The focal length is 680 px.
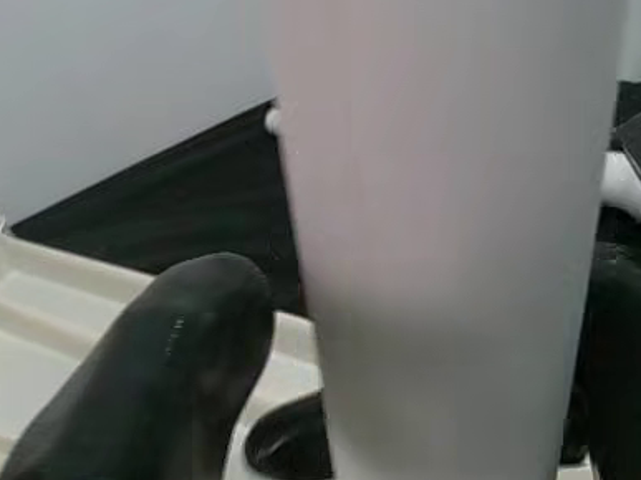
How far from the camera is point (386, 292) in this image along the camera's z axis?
65 millimetres

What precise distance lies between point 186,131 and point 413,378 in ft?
1.879

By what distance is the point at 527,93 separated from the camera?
0.179 ft

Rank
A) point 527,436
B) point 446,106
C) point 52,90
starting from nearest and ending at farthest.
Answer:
point 446,106, point 527,436, point 52,90

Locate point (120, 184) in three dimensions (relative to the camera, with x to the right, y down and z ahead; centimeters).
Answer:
(-16.5, -4.6, 56.5)

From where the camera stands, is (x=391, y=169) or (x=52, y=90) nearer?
(x=391, y=169)

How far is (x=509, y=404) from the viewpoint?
0.233 feet

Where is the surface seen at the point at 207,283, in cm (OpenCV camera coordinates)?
(-1.4, 0.5, 8.3)

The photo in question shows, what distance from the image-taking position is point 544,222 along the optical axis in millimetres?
61

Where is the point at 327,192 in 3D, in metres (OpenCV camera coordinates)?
(0.001, -0.004, 0.061)

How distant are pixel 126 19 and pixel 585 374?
53.7 cm

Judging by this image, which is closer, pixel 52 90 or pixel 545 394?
pixel 545 394

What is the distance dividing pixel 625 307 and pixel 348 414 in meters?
0.034

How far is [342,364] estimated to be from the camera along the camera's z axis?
7.4 centimetres

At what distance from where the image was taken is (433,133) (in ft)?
0.182

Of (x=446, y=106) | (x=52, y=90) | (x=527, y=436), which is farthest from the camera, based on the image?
(x=52, y=90)

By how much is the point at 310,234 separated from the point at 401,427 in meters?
0.025

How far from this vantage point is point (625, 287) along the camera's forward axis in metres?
0.075

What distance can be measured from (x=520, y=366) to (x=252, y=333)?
0.113 ft

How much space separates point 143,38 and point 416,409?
54.5 centimetres

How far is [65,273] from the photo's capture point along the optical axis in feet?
1.443

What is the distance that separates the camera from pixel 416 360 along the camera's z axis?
2.70 inches

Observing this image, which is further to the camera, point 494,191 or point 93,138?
point 93,138
